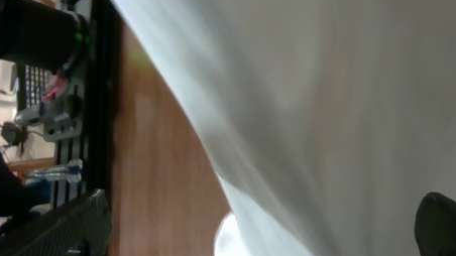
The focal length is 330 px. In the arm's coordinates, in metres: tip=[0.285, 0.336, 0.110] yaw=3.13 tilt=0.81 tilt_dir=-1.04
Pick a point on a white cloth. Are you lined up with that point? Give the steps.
White cloth: at (363, 34)
Where the gripper would land if lowered vertically: (360, 187)
Offset right in the image ≈ 0.009 m
Offset up in the image ≈ 0.097 m
Image right, in the arm's axes = (cos(yaw), sin(yaw)) = (cos(3.13), sin(3.13)) = (-1.000, 0.012)
Image up, in the arm's axes = (-sin(yaw), cos(yaw)) = (-0.012, -1.000)
Move = offset right · image right + offset up · image up = 0.009 · (-1.000, 0.012) + 0.097 · (-0.012, -1.000) = (-0.010, -0.097) m
New position = tip + move = (0.285, 0.336) + (-0.010, -0.097) = (0.275, 0.239) m
Distance to move = √((-0.010)² + (-0.097)²) = 0.098 m
Lined up (within 0.02 m)? 0.098 ≥ 0.02, so no
